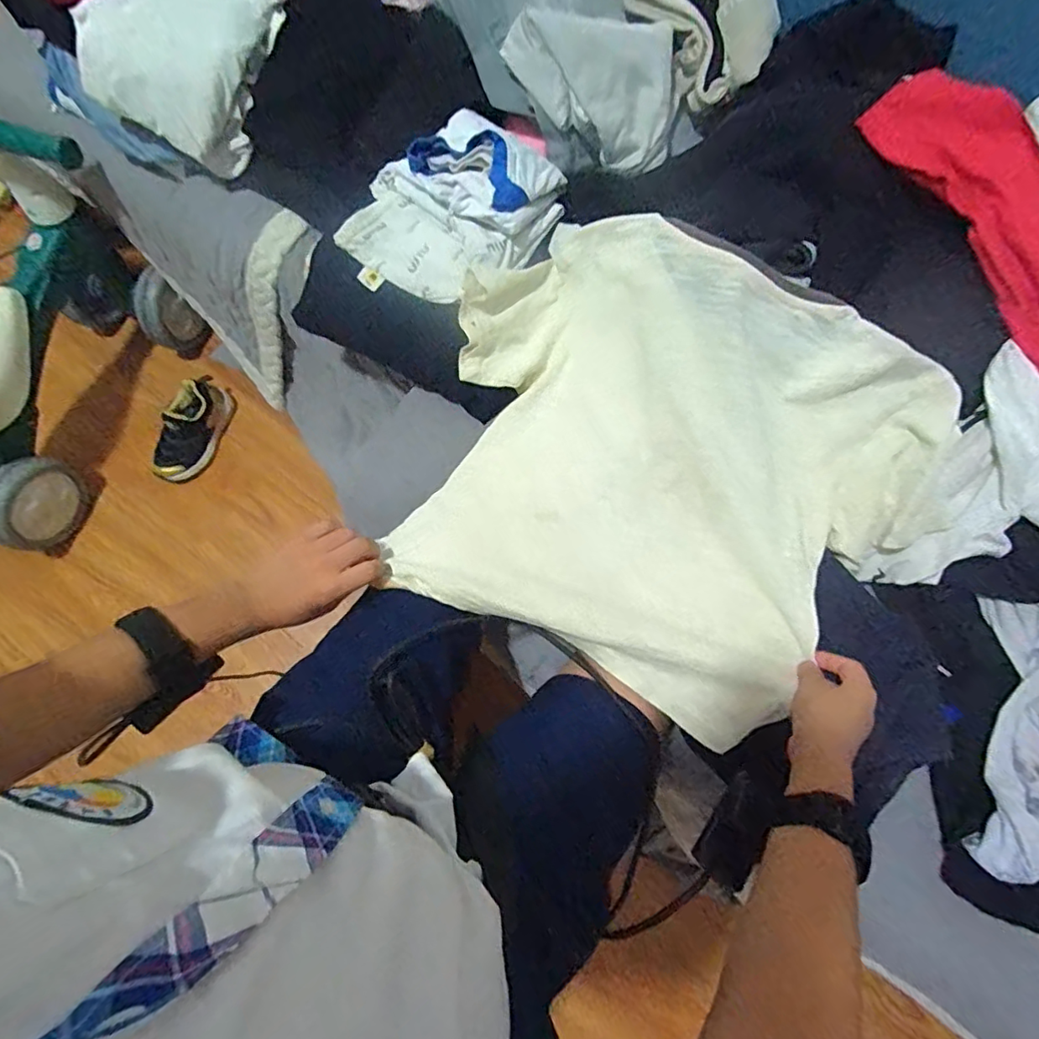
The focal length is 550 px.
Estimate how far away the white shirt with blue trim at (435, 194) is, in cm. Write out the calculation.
Edge pixels: (495, 125), (370, 290)
Real size parallel to the image plane ≈ 21.1 cm
Apparent size = √((495 − 370)² + (290 − 125)²) = 207 px
Distance from the camera = focal length × real size ÷ apparent size = 550 × 21.1 ÷ 207 = 56.1 cm
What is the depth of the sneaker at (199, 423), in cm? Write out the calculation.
Edge pixels: (213, 379), (166, 481)
Real size parallel to the image plane ≈ 19.5 cm
Apparent size = √((213 − 166)² + (481 − 379)²) = 112 px
Distance from the camera = focal length × real size ÷ apparent size = 550 × 19.5 ÷ 112 = 95.8 cm
